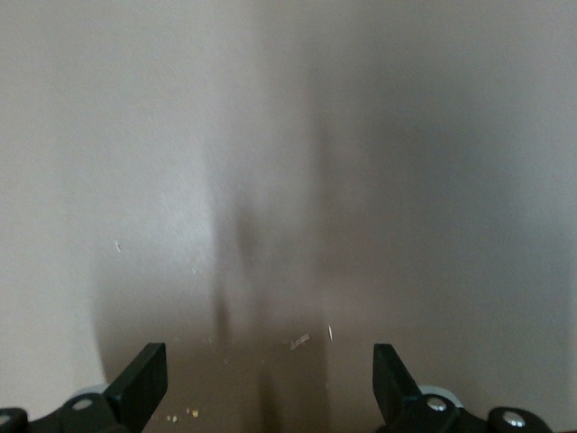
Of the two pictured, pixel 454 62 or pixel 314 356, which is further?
pixel 314 356

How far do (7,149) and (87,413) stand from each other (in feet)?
0.70

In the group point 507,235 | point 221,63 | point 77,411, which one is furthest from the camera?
point 507,235

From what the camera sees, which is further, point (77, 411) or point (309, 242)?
point (309, 242)

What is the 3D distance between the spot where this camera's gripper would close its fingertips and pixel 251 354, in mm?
107

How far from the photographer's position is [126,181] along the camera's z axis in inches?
9.39

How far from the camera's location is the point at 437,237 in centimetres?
25.2

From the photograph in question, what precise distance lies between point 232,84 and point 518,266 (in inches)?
9.59

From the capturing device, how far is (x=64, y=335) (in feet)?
0.84

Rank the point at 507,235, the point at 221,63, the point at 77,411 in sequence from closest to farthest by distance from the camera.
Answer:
the point at 77,411 < the point at 221,63 < the point at 507,235

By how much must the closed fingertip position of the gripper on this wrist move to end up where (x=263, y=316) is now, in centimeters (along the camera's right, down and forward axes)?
(-1.0, 0.8, 9.3)

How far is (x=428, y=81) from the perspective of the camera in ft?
0.77

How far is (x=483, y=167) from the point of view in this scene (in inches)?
9.62

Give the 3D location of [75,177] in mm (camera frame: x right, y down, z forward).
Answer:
(-148, -29, 237)

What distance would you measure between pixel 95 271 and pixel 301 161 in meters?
0.17

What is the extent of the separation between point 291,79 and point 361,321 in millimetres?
179

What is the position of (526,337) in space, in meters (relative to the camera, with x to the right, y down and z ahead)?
(0.181, 0.090, 0.266)

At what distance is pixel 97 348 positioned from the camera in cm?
25.8

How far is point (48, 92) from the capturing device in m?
0.23

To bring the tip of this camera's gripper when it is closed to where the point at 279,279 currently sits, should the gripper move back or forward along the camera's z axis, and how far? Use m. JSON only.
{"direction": "forward", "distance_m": 0.089}

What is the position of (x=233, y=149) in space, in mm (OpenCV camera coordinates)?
(-39, -48, 237)

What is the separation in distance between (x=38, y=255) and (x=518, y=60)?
0.36 m

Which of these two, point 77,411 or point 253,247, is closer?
point 77,411

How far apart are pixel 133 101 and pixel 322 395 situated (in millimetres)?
253

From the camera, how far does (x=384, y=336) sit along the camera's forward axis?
0.862 ft

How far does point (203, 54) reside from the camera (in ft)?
0.74

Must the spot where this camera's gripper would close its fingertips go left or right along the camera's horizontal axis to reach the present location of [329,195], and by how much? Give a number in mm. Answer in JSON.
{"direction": "right", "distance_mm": 37}
